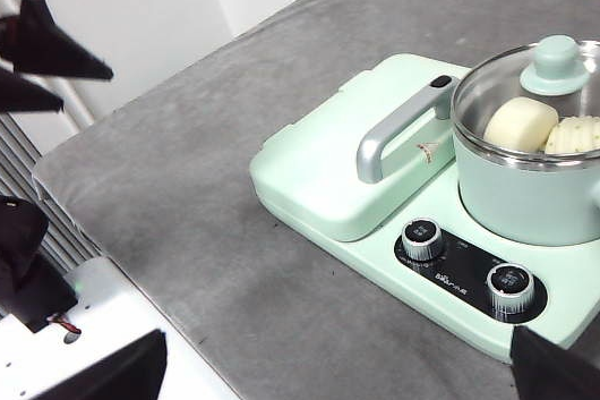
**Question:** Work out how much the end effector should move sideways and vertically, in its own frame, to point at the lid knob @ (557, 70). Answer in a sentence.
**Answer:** The gripper should go 6.1 inches to the right and 1.6 inches up.

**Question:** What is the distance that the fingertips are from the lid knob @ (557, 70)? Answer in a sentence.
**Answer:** The straight-line distance between the gripper tips and the lid knob @ (557, 70) is 12.6 inches.

